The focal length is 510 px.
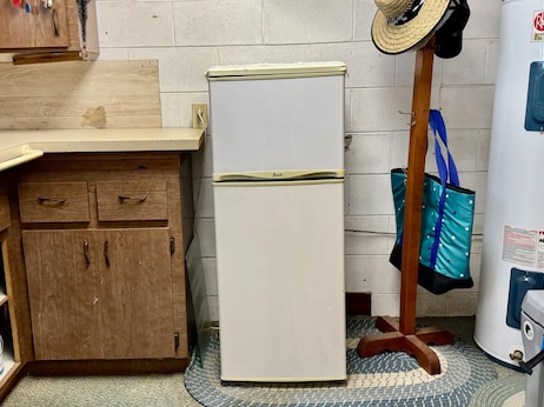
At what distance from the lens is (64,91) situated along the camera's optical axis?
2.22 m

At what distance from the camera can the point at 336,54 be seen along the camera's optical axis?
2.24 meters

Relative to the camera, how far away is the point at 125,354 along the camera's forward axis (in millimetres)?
1973

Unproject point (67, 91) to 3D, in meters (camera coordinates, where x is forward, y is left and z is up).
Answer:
(2.23, 0.91, 0.50)

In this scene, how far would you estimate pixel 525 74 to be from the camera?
185 cm

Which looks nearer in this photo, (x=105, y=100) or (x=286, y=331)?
(x=286, y=331)

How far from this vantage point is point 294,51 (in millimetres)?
2227

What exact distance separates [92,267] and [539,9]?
1824 millimetres

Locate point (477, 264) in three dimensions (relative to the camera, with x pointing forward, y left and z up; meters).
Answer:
(2.52, -0.98, -0.29)

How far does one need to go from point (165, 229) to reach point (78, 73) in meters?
0.89

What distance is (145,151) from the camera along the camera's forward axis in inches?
70.8

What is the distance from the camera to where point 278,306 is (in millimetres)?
1879

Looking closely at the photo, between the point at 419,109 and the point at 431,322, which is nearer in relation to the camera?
the point at 419,109

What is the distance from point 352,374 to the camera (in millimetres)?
2034

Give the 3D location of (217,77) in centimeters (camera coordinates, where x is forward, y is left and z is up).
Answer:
(171, 19, 43)

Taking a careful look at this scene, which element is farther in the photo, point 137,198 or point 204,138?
point 204,138

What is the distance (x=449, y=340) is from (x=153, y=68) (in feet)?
5.69

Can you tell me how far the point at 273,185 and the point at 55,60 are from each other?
1.14 metres

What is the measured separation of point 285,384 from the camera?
198 centimetres

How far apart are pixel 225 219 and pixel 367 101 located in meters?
0.91

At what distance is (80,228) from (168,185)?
1.23 ft
